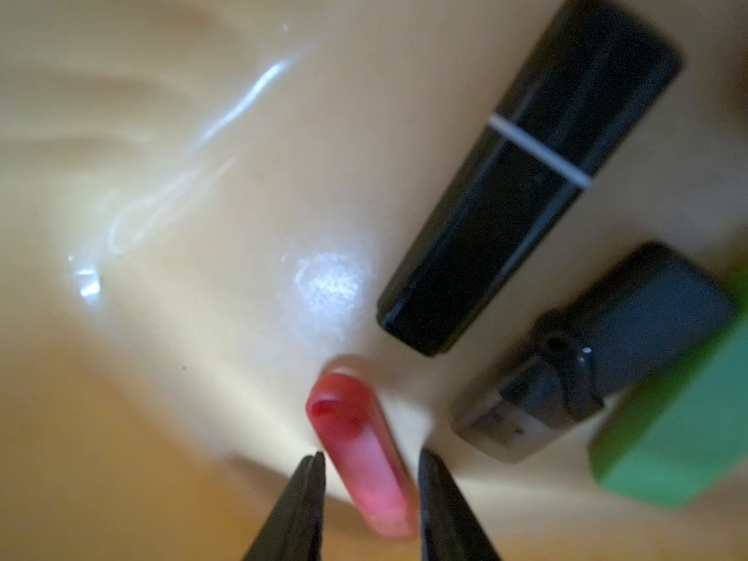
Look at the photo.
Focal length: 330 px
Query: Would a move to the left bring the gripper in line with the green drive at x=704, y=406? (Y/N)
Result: N
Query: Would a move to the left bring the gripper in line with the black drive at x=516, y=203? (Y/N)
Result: N
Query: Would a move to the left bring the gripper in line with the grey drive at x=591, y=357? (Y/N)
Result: N
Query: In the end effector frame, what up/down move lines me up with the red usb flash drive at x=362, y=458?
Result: A correction of 14 millimeters up.
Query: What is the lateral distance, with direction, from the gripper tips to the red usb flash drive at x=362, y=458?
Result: Around 4 millimeters left.
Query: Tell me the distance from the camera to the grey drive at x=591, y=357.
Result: Roughly 64 millimeters from the viewpoint.
